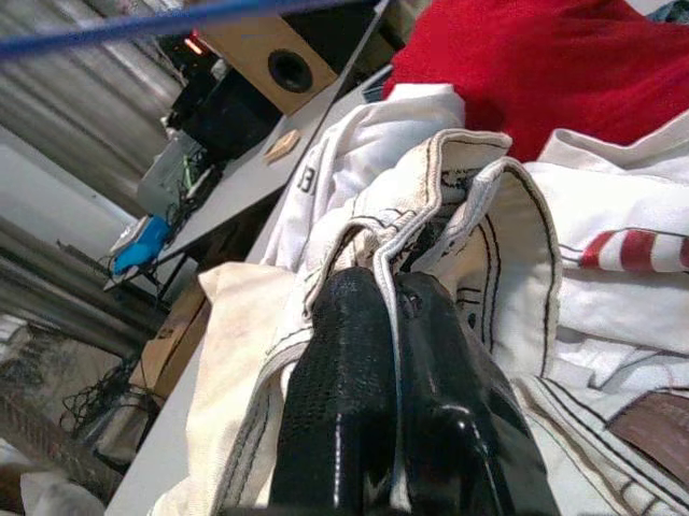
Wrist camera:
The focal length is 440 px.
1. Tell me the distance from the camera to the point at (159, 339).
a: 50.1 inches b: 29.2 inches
a
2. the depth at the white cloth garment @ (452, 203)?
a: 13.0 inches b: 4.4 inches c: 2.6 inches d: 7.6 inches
b
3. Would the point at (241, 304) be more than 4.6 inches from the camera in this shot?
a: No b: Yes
b
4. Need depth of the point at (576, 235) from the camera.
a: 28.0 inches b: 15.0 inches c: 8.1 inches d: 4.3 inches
c
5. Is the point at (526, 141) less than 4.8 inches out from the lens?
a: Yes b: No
b
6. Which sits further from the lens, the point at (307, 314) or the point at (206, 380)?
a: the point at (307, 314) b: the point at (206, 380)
b
